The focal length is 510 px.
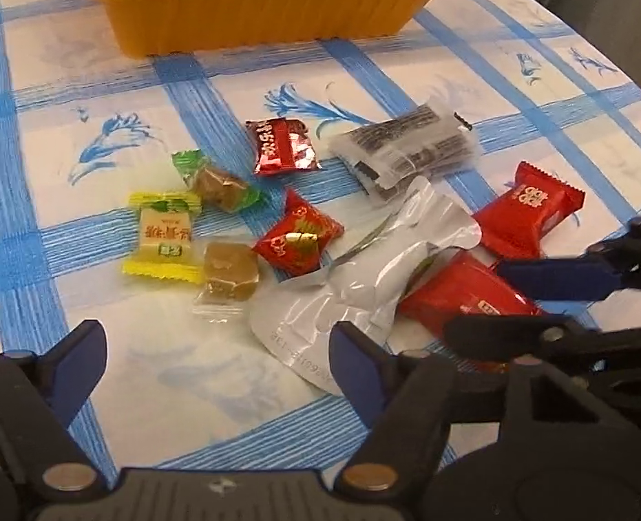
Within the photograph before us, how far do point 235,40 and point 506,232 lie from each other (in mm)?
201

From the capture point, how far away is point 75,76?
10.27 inches

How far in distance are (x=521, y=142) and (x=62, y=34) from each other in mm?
317

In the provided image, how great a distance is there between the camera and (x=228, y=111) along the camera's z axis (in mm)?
274

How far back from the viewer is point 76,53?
27.4 centimetres

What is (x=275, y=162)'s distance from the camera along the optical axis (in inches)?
9.49

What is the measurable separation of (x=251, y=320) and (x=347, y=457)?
6.4 centimetres

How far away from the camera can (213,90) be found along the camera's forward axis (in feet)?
0.92

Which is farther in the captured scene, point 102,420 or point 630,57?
point 630,57

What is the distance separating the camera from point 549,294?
205mm

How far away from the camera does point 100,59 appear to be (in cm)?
27.5

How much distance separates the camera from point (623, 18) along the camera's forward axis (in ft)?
3.62

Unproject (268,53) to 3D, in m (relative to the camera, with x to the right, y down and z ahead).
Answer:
(-0.031, -0.135, 0.317)

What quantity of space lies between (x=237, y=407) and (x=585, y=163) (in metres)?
0.30

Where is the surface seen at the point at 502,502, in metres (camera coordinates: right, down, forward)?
(0.025, 0.031, 0.059)

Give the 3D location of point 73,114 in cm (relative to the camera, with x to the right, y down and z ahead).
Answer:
(-13.1, -7.7, 24.4)

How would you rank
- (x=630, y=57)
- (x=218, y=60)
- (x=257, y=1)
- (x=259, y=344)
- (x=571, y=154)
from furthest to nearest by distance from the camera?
(x=630, y=57) > (x=571, y=154) > (x=218, y=60) > (x=257, y=1) > (x=259, y=344)

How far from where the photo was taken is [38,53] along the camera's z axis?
10.50 inches

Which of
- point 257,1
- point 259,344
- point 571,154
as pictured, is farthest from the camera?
point 571,154

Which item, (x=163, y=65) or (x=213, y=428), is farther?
(x=163, y=65)

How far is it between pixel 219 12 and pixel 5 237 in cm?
17.7

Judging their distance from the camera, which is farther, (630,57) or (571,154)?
(630,57)

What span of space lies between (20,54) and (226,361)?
23.5cm
